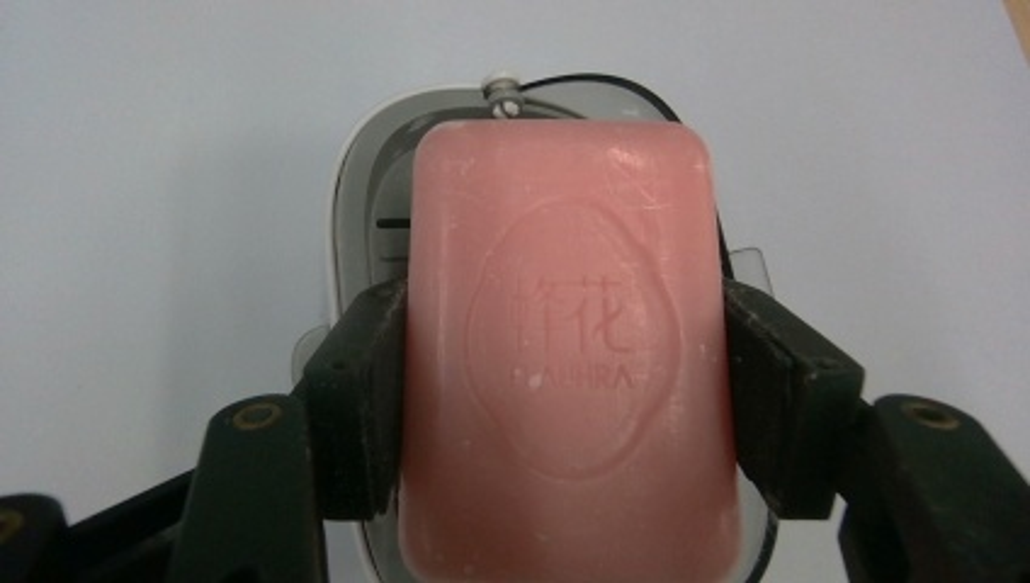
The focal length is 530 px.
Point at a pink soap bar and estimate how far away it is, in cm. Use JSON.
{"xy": [569, 467], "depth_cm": 7.3}
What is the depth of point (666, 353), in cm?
7.6
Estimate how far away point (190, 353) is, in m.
0.152
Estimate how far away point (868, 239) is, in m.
0.185
